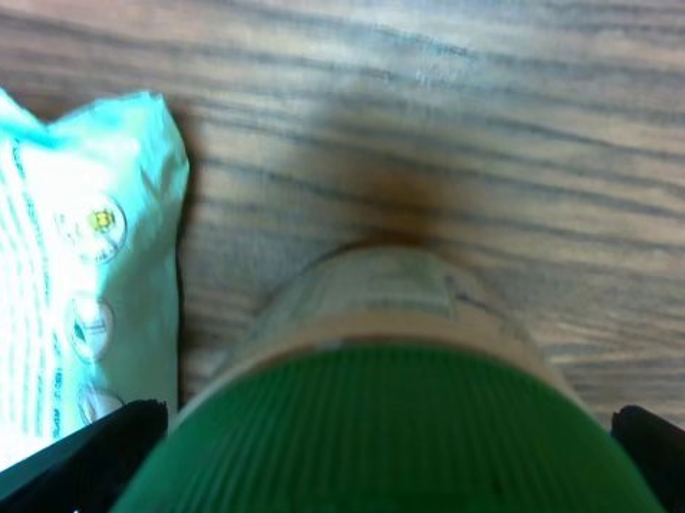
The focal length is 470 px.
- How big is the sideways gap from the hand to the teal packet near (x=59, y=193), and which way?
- The left-right offset of the teal packet near (x=59, y=193) with respect to the end effector is 0.057 m to the left.
